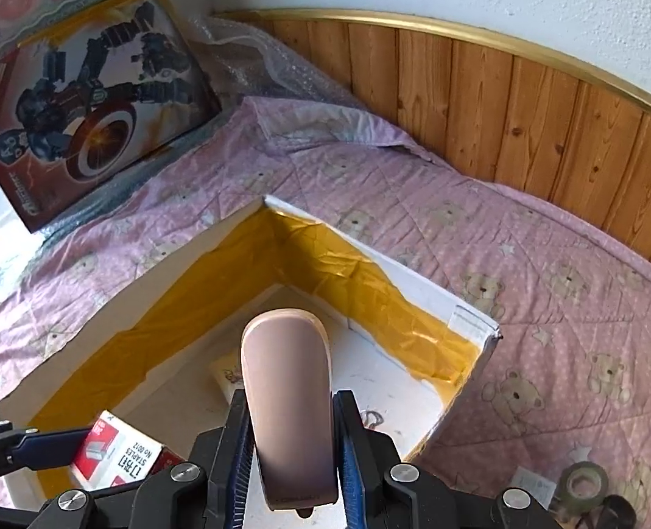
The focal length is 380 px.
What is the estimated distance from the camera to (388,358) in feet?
1.110

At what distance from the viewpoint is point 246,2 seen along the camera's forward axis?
0.631 m

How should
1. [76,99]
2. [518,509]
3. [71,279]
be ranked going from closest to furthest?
[518,509], [71,279], [76,99]

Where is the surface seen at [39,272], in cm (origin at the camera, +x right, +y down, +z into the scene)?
(-43.1, 0.1, 45.1)

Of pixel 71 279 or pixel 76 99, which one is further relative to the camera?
pixel 76 99

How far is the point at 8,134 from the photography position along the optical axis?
1.487ft

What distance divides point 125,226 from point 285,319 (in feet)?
1.594

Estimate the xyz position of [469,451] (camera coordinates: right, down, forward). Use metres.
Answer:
(0.126, 0.153, 0.272)

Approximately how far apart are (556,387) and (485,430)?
9.3 centimetres

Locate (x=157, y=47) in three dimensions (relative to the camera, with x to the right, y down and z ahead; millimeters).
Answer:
(-302, -422, 574)

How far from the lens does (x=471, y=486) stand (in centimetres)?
25.0

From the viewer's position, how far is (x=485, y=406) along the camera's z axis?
30.0 cm

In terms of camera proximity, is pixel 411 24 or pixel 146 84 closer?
pixel 411 24

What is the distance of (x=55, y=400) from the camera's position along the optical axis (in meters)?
0.234

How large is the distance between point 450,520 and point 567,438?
30.7cm

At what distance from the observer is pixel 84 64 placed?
1.648 feet

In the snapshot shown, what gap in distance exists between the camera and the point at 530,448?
267mm

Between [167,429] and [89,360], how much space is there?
0.321 feet

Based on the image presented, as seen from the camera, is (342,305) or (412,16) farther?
(412,16)

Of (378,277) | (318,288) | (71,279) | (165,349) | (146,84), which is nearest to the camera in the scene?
(378,277)

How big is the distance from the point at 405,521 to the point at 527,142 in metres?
0.528

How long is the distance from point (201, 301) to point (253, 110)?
0.407 m

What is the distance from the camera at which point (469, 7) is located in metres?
0.394
